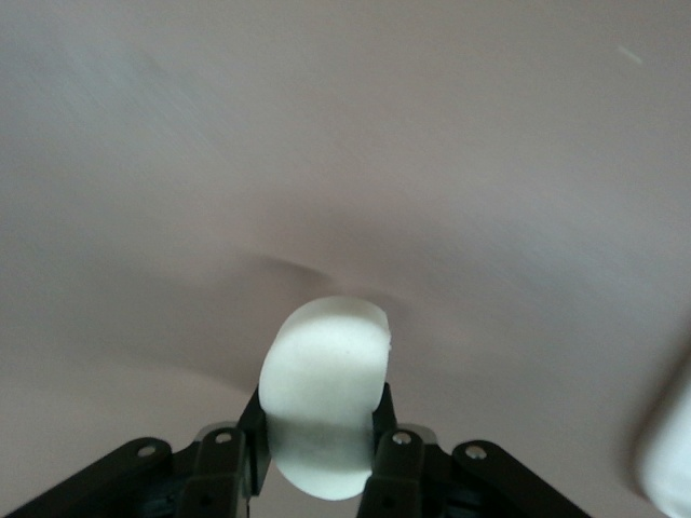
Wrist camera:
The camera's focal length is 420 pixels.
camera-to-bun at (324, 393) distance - 12.8 cm
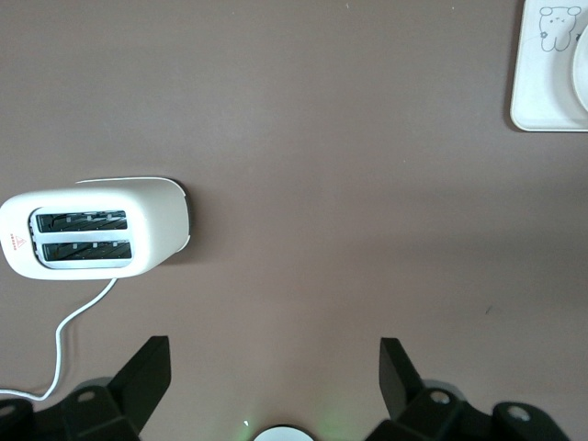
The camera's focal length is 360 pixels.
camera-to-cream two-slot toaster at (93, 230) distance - 50.7 cm
